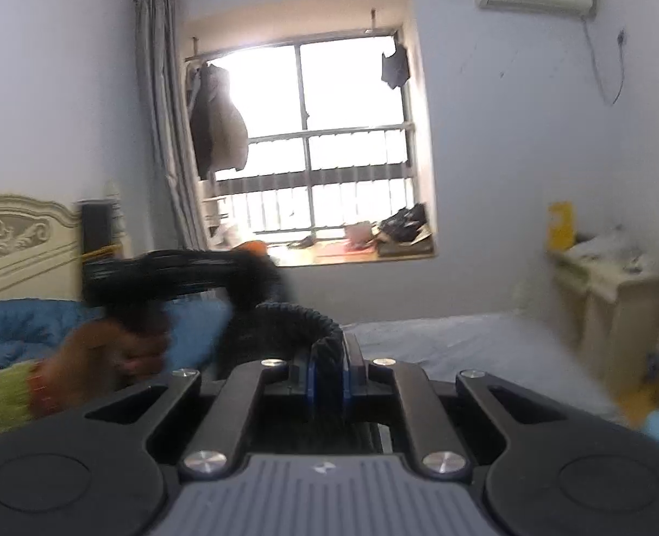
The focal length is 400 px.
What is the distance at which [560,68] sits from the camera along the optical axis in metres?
2.204

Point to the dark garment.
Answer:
[295,324]

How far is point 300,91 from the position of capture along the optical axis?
321.9 cm

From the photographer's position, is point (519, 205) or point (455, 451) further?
point (519, 205)

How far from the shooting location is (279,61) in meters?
3.175

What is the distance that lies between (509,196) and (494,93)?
27.05 inches

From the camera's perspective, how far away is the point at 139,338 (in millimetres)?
301

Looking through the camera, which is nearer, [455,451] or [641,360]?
[455,451]

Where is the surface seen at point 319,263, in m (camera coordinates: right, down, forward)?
(-0.067, -0.029, 2.794)

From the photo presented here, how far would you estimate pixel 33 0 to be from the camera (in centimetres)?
139.4

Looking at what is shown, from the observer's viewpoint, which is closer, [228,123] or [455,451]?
[455,451]

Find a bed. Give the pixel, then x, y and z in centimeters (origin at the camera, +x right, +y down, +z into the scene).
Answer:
(453, 340), at (56.2, 33.0, 176.8)

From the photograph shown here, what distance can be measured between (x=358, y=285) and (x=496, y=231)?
3.290ft

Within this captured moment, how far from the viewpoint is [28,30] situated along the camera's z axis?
4.645 feet

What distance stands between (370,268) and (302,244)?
782 mm

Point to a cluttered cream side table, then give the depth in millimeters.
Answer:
[605,286], 1788 millimeters

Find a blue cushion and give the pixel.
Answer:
(7,335)

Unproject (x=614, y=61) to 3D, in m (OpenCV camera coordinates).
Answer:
(1.886, -1.346, 1.932)

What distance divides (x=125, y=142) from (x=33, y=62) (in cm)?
91.9

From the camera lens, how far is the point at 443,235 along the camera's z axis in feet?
8.483

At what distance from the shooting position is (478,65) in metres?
2.310
